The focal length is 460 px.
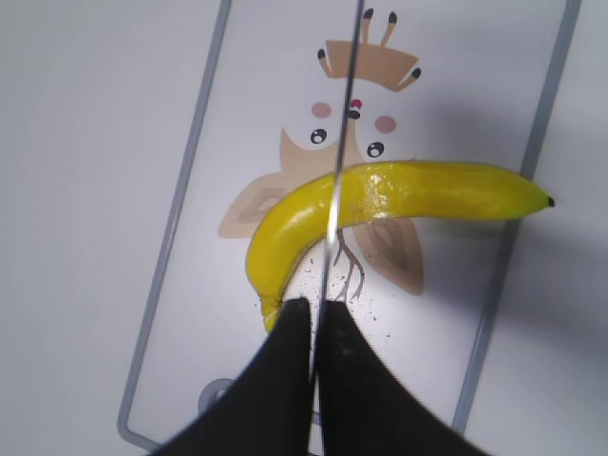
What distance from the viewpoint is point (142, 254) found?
1.123ft

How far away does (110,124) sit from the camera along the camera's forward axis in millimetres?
344

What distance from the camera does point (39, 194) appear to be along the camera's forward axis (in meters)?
0.362

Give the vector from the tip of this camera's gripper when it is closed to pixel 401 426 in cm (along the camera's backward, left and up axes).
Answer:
(5.2, -1.2, 0.2)

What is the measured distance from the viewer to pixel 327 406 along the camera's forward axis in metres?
0.096

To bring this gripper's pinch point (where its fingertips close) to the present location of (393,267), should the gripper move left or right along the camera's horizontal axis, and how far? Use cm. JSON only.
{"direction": "right", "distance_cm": 5.3}

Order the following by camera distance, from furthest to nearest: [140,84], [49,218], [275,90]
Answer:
[49,218] → [140,84] → [275,90]

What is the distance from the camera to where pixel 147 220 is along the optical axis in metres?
0.340

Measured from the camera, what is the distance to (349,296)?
0.995ft

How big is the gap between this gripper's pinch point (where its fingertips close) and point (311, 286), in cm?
18.9

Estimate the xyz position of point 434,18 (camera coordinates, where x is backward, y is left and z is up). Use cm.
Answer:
(-28.5, -7.8, 11.9)

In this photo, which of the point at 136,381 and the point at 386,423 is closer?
the point at 386,423

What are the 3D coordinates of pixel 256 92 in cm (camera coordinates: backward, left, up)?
(-31.4, 3.4, 8.2)

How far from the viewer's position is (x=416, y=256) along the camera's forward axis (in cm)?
29.2

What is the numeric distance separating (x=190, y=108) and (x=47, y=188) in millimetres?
133

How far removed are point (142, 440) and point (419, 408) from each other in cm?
33.7

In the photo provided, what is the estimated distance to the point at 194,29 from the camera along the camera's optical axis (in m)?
0.324

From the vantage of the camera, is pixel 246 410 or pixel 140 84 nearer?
pixel 246 410

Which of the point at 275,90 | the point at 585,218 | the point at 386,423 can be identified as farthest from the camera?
the point at 275,90

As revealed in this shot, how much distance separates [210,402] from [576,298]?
0.808 ft

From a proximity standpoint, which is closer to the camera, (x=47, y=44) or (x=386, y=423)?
(x=386, y=423)

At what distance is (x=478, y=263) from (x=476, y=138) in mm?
76

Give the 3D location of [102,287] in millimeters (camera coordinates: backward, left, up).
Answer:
(-352, 153, -55)

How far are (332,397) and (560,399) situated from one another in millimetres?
254

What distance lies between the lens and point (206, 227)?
32.7 centimetres

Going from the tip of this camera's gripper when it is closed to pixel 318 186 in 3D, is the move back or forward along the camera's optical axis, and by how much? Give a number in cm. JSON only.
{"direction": "forward", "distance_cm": 15.6}

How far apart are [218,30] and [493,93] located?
0.600 ft
